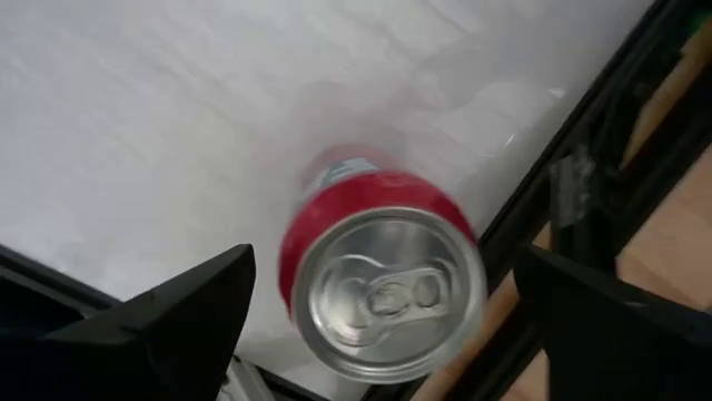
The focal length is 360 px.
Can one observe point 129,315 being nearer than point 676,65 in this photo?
Yes

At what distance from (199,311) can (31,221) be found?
214mm

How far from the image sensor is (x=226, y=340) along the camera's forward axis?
85mm

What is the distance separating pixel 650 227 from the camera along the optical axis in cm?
23.5

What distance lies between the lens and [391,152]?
217 mm

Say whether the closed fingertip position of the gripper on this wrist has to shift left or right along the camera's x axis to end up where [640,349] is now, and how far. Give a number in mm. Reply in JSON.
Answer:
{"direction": "right", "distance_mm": 45}

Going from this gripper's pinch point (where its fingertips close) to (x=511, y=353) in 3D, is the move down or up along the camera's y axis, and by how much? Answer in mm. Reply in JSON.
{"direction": "down", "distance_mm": 86}

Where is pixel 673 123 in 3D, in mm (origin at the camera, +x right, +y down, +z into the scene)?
(189, -46, 212)

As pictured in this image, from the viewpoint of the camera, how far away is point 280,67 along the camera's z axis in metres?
0.200

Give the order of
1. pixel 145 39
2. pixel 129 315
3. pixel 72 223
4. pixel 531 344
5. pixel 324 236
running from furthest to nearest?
pixel 531 344, pixel 72 223, pixel 145 39, pixel 324 236, pixel 129 315

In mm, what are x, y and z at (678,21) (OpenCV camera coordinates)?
(178, -99, 198)

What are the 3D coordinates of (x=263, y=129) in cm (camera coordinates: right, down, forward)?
(-5.4, -4.2, 20.9)

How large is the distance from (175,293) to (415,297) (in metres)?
0.068

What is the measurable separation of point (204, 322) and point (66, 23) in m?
0.201

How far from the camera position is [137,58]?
19.3 centimetres

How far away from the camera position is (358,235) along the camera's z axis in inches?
4.16

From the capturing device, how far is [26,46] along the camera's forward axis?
18.7 centimetres

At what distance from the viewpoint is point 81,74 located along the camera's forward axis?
0.631ft

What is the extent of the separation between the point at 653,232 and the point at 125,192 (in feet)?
1.103

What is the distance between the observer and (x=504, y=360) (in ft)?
0.814

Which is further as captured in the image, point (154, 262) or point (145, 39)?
point (154, 262)

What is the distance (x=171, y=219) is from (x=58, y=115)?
0.081 metres

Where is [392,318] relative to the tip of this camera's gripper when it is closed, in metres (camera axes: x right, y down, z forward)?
(0.001, 0.017, 0.002)

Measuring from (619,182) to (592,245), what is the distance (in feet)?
0.167

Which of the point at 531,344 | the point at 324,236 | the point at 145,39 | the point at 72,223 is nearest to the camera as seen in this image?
the point at 324,236

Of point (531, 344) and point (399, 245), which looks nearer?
point (399, 245)

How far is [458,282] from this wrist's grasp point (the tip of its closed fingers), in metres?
0.021
